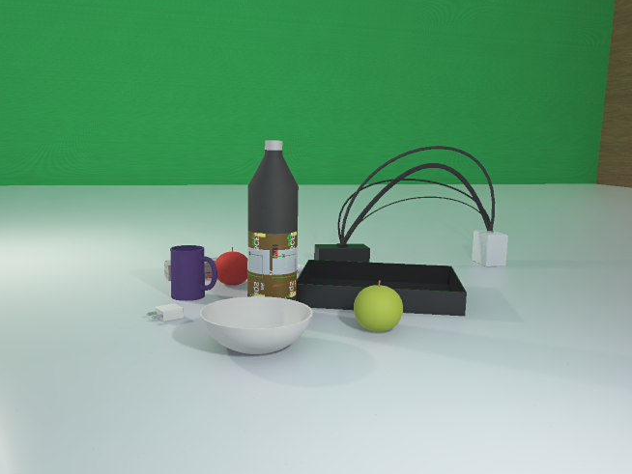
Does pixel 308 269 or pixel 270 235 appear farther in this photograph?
pixel 308 269

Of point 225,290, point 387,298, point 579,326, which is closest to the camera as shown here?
point 387,298

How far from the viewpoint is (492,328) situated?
3.365 feet

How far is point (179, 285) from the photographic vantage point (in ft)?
3.755

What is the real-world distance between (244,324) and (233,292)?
267 millimetres

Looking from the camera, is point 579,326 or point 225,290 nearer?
point 579,326

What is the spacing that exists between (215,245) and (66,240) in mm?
447

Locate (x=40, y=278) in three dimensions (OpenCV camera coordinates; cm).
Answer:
(-60.6, 9.1, 129.5)

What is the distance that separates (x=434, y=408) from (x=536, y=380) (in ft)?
0.597

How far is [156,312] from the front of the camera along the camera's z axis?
40.49 inches

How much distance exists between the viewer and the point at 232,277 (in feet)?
4.082

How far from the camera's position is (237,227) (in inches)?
82.44

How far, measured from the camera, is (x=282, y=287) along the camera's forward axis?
3.373ft

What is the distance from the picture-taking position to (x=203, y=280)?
1.168 m

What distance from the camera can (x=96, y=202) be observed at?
275.4 centimetres

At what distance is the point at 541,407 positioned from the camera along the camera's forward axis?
0.724 m

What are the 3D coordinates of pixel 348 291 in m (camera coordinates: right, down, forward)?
(0.060, 0.101, 1.110)

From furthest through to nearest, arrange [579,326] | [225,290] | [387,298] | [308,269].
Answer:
1. [308,269]
2. [225,290]
3. [579,326]
4. [387,298]

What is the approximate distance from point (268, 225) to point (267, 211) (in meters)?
0.023

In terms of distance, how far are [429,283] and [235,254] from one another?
1.423ft

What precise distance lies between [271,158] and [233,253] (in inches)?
12.51

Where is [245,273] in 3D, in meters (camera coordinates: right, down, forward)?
(-0.149, 0.078, 1.258)
